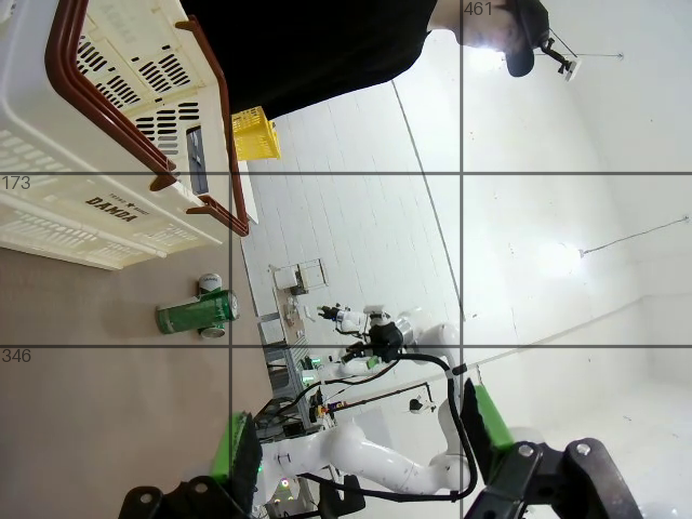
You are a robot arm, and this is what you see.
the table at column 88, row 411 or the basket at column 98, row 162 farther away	table
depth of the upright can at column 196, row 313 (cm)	57.9
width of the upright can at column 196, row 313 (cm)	4.5
